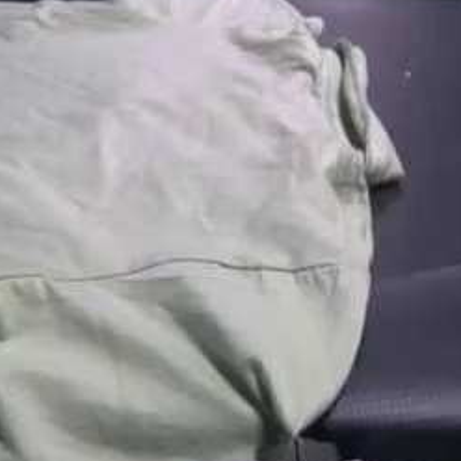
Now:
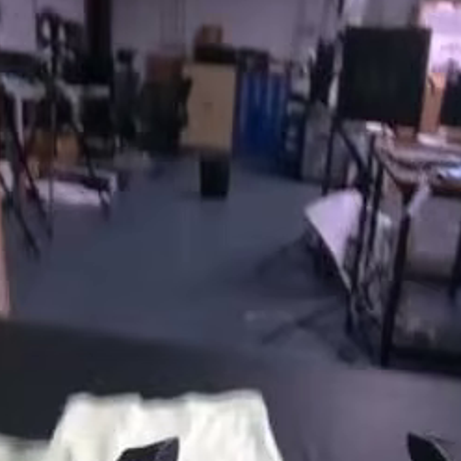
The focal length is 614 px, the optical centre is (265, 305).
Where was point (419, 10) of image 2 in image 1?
out of view
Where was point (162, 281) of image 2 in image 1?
hidden
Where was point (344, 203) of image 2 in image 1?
out of view
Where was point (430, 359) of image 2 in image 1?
hidden
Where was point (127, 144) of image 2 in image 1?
out of view
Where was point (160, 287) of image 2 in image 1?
hidden
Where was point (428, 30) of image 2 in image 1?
out of view
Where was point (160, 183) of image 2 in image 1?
out of view
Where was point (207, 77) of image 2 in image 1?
out of view
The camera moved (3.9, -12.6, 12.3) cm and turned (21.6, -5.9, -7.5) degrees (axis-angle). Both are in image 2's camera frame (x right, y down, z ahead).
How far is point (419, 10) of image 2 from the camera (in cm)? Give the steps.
In image 1: out of view, so can't triangulate
Depth ≈ 658.5 cm
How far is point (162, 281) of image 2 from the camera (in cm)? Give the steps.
In image 1: hidden, so can't triangulate
Depth ≈ 321.1 cm
